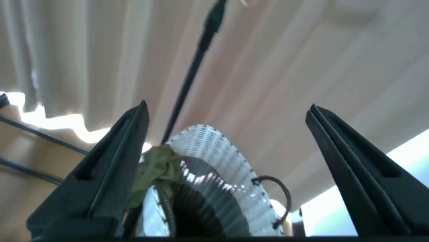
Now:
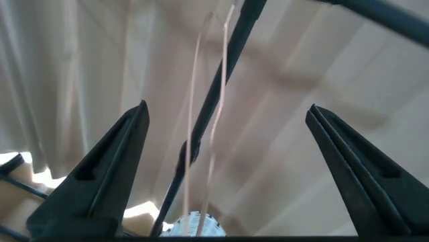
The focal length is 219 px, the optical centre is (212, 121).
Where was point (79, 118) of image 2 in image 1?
[65, 38]
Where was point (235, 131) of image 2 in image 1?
[229, 46]
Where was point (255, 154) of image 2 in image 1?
[247, 74]
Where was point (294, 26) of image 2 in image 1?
out of view
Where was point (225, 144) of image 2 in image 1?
[218, 63]
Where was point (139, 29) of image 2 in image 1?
out of view
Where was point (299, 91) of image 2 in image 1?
out of view
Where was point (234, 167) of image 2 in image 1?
[225, 92]
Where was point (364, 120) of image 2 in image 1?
[346, 28]
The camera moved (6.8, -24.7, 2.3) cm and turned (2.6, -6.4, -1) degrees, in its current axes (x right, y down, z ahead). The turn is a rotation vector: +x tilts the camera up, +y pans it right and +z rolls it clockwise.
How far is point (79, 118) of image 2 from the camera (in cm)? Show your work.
Same point in image 1: (65, 38)
Lens distortion: small
With the camera's turn undone = (65, 38) rotated by (-2.6, 6.4, 1) degrees = (101, 52)
Shift in y = 52 - 118 = -66 px
Pixels from centre = 52 - 121 = -69 px
Depth = (focal length * move down - pixels from centre * move ahead) / shift = (219 * (-24.7) - (-69) * 2.3) / (-66) = (-5409.3 - (-158.7)) / (-66) = -5250.6 / (-66) = 79.6 cm
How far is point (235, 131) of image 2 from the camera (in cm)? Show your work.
Same point in image 1: (229, 46)
Lens distortion: small
With the camera's turn undone = (229, 46) rotated by (-2.6, 6.4, 1) degrees = (255, 56)
Shift in y = 56 - 131 = -75 px
Pixels from centre = 56 - 121 = -65 px
Depth = (focal length * move down - pixels from centre * move ahead) / shift = (219 * (-24.7) - (-65) * 2.3) / (-75) = (-5409.3 - (-149.5)) / (-75) = -5259.8 / (-75) = 70.1 cm
